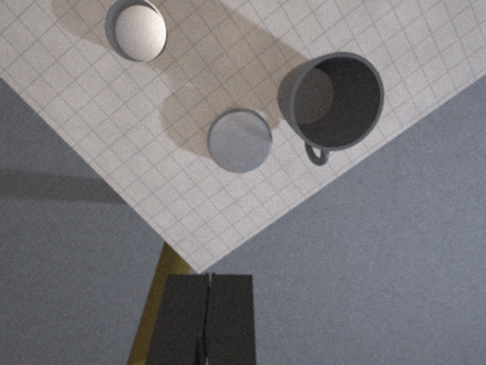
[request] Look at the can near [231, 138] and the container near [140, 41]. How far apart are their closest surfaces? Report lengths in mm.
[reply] around 97 millimetres
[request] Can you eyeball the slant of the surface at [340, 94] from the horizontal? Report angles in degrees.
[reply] around 84 deg
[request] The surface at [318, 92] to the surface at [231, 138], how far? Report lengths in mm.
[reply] around 133 millimetres
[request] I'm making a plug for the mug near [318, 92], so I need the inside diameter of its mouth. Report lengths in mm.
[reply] around 89 millimetres
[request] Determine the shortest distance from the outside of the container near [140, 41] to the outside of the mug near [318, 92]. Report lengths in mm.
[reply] around 143 millimetres
